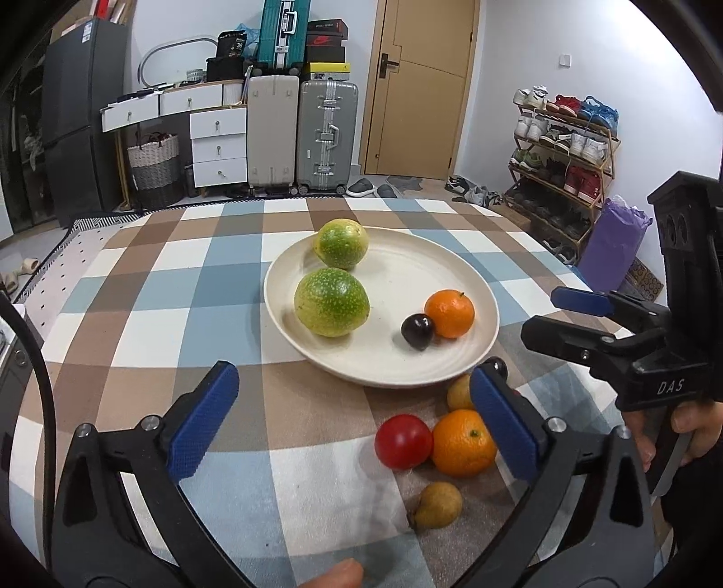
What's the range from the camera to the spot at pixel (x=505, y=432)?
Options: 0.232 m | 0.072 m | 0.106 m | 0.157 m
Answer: 0.072 m
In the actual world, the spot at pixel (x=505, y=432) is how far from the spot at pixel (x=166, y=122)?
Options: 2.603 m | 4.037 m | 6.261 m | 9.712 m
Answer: 2.603 m
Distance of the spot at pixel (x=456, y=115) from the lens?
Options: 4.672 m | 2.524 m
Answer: 2.524 m
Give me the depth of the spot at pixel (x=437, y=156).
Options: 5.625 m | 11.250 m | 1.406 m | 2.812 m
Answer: 2.812 m
